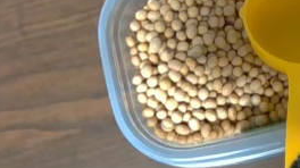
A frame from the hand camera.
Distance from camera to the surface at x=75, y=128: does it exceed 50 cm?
No.
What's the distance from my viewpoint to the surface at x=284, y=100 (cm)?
About 20.7 cm.
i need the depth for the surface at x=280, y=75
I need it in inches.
About 8.3 in.
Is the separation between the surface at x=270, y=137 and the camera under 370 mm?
Yes.
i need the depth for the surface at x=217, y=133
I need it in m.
About 0.203 m.
